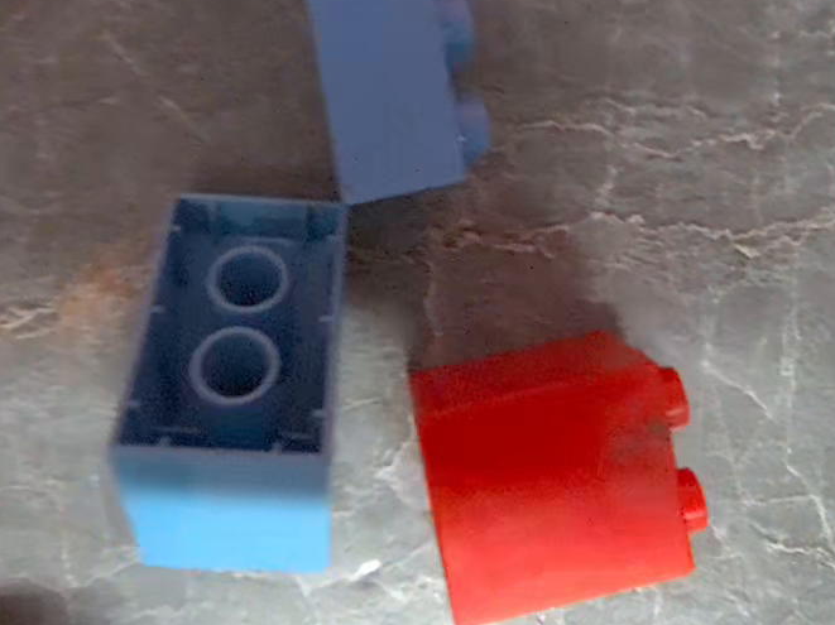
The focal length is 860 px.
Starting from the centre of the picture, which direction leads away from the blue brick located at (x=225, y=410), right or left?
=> Right
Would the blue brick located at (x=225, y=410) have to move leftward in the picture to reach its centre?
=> No
